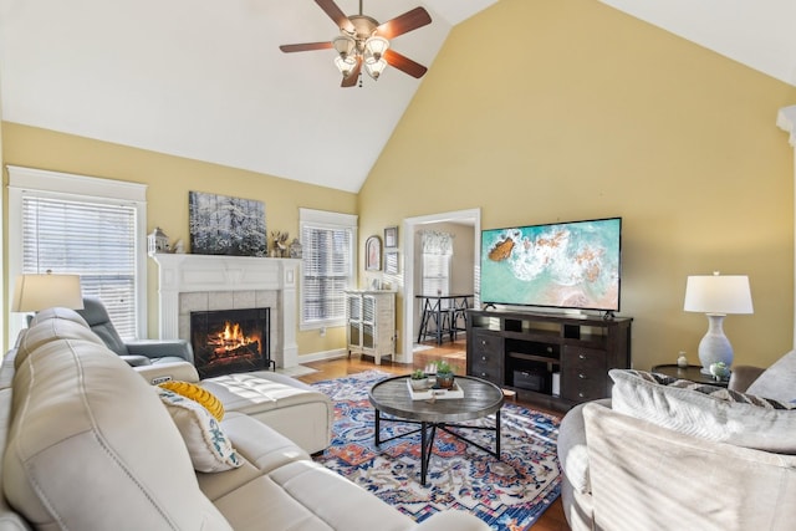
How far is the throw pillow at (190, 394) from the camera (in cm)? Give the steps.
Edge pixels: (163, 382), (223, 416)
Physical span ≈ 31.7 cm
Apparent span = sqrt((223 - 163)^2 + (416 - 382)^2) = 69 px
Focal length ≈ 390 px
Depth = focal length * physical span / apparent span = 390 * 31.7 / 69 = 179.2 cm
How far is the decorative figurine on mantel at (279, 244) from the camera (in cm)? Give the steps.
Edge pixels: (279, 231), (279, 258)
Physical span ≈ 36.4 cm
Apparent span = 258 - 231 = 27 px
Depth = focal length * physical span / apparent span = 390 * 36.4 / 27 = 525.8 cm
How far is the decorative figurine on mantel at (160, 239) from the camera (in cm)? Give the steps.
Edge pixels: (156, 226), (156, 253)
Physical span ≈ 28.6 cm
Apparent span = 253 - 226 = 27 px
Depth = focal length * physical span / apparent span = 390 * 28.6 / 27 = 413.1 cm
